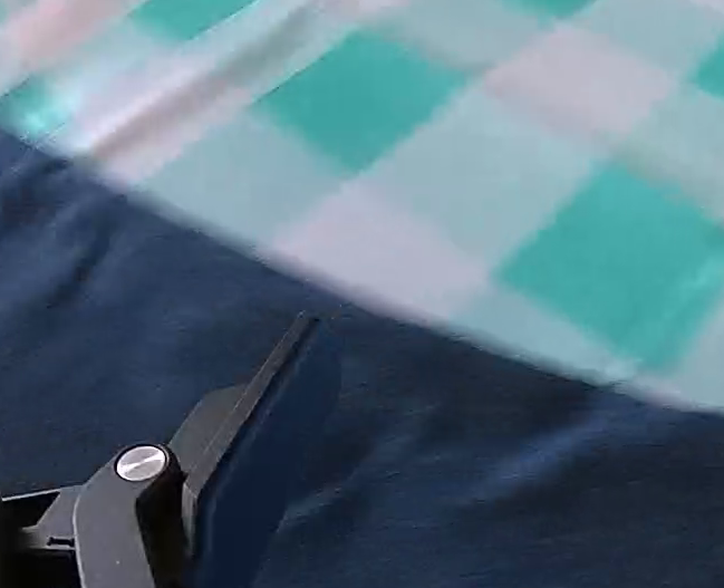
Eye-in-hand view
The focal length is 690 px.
Distance (the spot at pixel (210, 456), the spot at pixel (105, 83)) (cm) = 22.4
Distance (the spot at pixel (494, 31), the spot at pixel (479, 480)) (cm) = 17.6
Distance (the spot at pixel (447, 270), the spot at pixel (485, 154)) (cm) = 4.6
depth excess of the spot at pixel (447, 270) over the spot at pixel (479, 480) (cm) = 4.6
measured depth of the spot at pixel (532, 522) (cm) = 13.8
depth of the spot at pixel (105, 83) (cm) = 26.3
